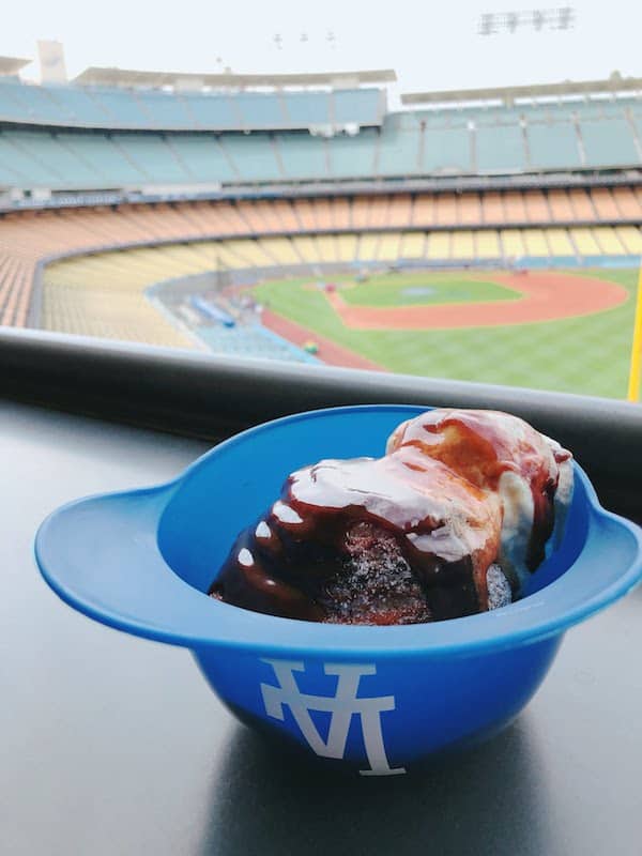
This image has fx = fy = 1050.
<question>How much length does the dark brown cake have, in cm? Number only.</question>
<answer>9.5</answer>
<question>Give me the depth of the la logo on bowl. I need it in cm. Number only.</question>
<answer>26.5</answer>
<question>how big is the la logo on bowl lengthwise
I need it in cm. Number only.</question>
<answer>4.5</answer>
